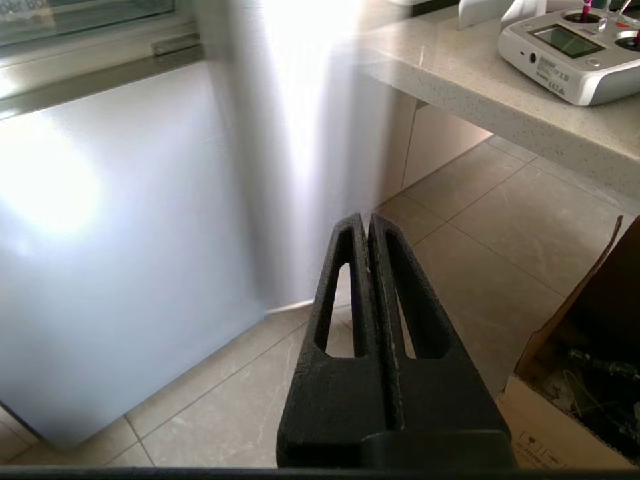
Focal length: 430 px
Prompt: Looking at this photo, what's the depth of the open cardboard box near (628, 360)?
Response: Close to 1.142 m.

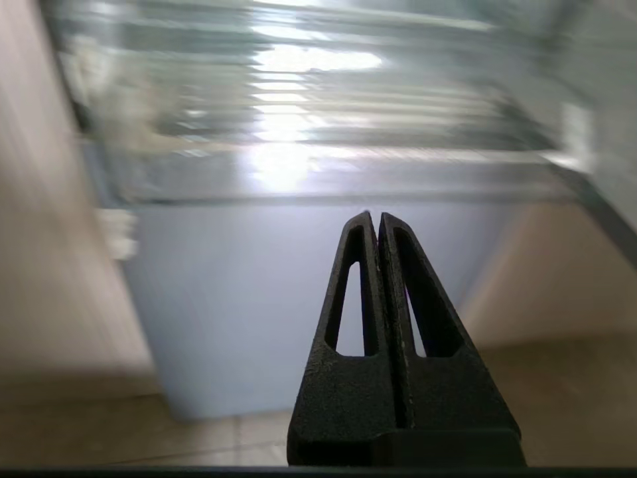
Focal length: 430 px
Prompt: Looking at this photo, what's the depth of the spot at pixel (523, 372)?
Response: Close to 1.210 m.

